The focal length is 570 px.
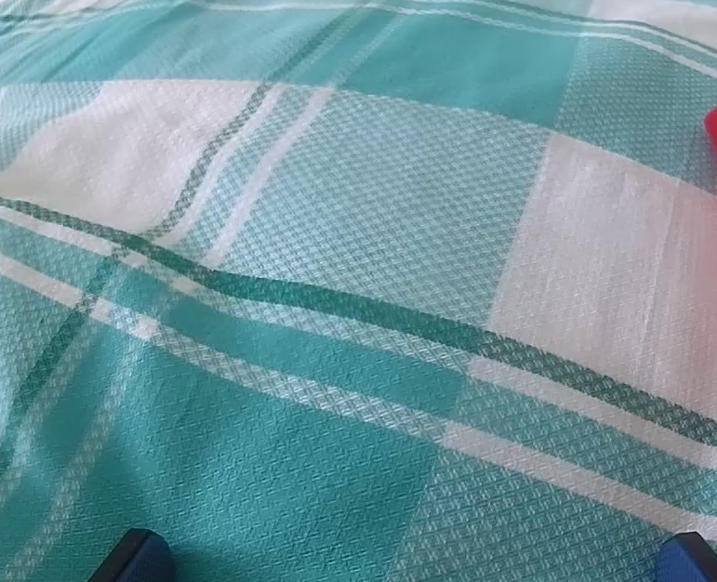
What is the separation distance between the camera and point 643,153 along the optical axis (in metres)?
0.152

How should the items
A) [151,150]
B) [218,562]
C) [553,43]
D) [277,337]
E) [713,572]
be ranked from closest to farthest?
[713,572], [218,562], [277,337], [151,150], [553,43]

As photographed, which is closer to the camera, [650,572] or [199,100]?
[650,572]

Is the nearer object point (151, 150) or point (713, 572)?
point (713, 572)

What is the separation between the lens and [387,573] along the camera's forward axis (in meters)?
0.091

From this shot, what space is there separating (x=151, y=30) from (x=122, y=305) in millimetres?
172

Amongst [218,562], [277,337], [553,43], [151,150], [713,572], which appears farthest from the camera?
[553,43]

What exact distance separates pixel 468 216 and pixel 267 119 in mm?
73

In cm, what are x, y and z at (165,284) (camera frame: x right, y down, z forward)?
(-4.6, -0.3, 13.2)

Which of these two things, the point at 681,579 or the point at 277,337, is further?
the point at 277,337

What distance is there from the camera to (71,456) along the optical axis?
106 mm

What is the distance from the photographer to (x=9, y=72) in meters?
0.244

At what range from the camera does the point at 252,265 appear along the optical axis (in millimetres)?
134

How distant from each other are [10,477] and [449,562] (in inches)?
3.64

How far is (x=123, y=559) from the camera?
0.085 m

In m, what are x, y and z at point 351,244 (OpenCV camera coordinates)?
(-0.002, -0.011, 0.135)

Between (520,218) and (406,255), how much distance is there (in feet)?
0.101

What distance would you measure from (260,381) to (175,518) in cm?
3.2

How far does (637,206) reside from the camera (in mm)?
140

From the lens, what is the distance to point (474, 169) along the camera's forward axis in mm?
149

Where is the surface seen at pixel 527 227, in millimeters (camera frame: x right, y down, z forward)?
(41, -16, 136)

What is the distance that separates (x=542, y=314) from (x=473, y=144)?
2.32 inches

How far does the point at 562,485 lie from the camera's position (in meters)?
0.098
